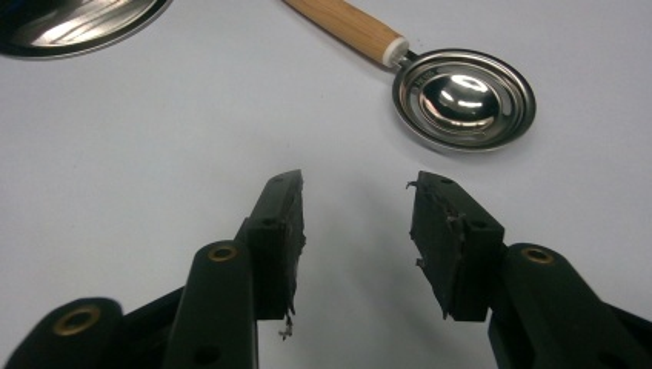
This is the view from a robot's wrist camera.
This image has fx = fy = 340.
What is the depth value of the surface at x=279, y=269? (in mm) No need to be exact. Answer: 75 mm
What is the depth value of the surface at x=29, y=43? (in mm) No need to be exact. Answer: 221 mm
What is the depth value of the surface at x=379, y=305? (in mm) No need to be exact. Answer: 141 mm
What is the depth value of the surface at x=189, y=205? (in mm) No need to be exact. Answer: 165 mm
